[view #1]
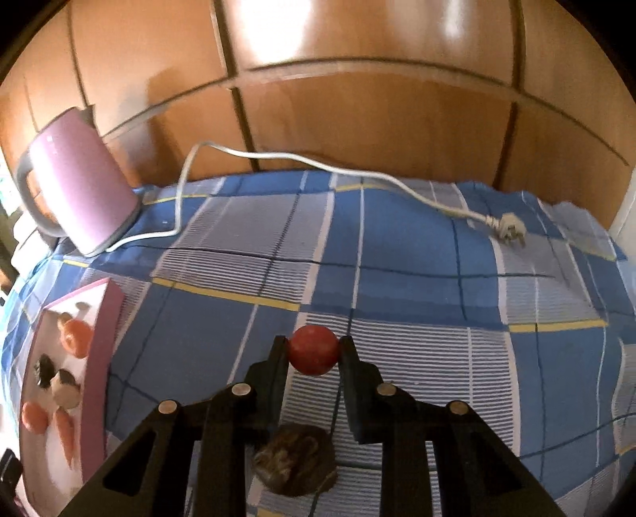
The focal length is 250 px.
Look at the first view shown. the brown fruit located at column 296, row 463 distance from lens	10.0cm
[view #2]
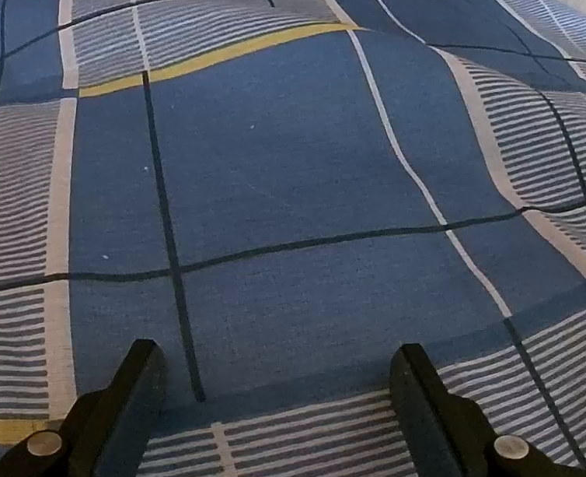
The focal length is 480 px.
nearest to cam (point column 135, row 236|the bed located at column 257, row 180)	point column 135, row 236
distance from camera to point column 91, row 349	11.9cm
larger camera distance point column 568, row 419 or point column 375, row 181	point column 375, row 181
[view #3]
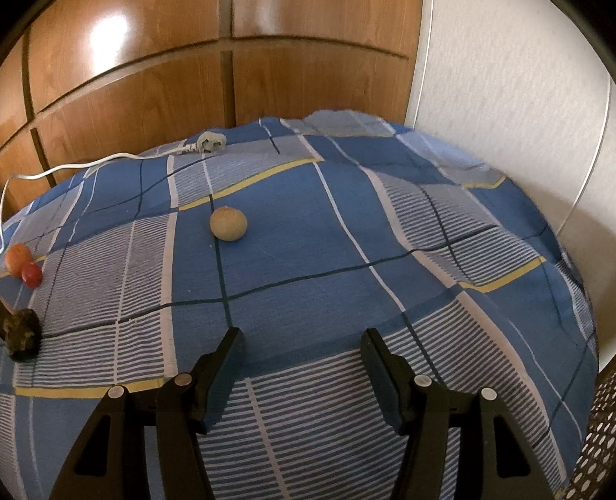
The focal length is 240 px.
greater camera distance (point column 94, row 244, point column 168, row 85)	point column 168, row 85
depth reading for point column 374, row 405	9.5cm
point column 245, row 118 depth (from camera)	37.6cm
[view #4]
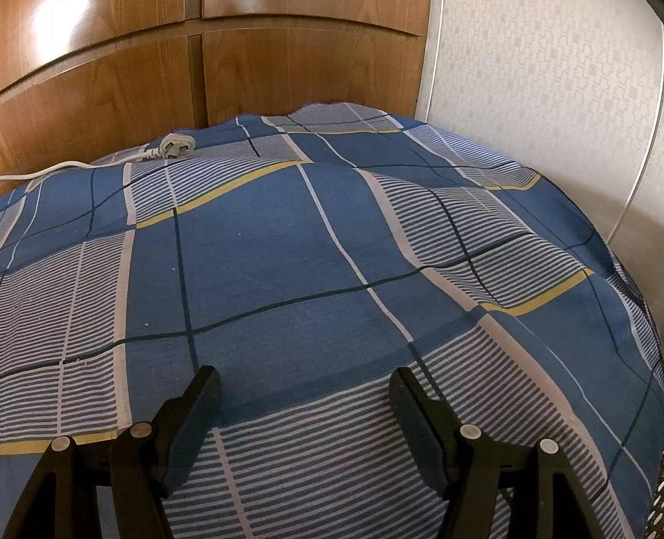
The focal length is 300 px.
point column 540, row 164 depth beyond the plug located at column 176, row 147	7.3cm
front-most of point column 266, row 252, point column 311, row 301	point column 311, row 301
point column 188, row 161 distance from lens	20.7cm
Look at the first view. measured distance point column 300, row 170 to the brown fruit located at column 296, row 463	33.1cm
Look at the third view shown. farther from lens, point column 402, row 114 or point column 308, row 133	point column 402, row 114
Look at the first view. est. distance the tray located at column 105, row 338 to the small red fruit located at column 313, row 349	21.1cm
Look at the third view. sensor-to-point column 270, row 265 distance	15.5cm
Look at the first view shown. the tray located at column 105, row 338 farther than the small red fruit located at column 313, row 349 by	6.4cm
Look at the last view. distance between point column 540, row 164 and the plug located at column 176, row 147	46.2cm
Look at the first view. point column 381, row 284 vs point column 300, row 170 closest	point column 381, row 284
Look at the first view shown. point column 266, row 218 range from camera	27.0cm
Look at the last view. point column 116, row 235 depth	17.7cm
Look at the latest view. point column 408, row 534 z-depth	7.1cm
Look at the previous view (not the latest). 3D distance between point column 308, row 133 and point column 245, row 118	13.3cm
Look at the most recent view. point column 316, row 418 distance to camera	10.5cm
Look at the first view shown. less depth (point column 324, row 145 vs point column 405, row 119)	point column 405, row 119
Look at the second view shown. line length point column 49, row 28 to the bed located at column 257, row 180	15.1cm
